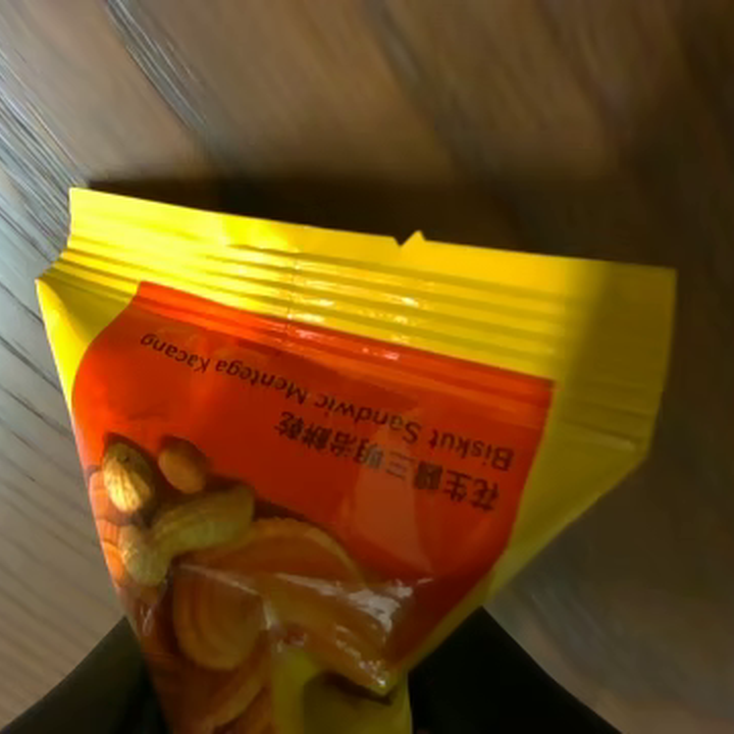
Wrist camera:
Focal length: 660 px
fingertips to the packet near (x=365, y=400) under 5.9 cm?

Yep.

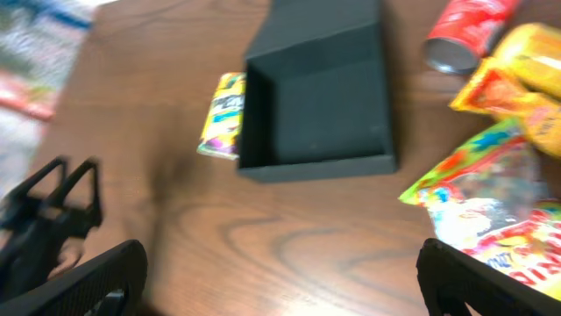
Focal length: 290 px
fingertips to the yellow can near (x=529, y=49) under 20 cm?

Nope.

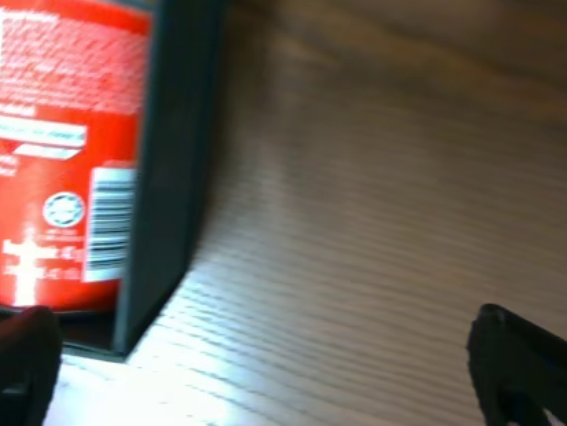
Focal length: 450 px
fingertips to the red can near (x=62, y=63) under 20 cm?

Yep.

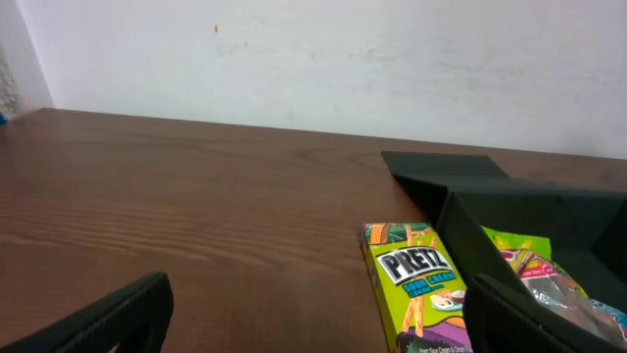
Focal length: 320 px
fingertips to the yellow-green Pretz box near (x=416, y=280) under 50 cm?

Yep.

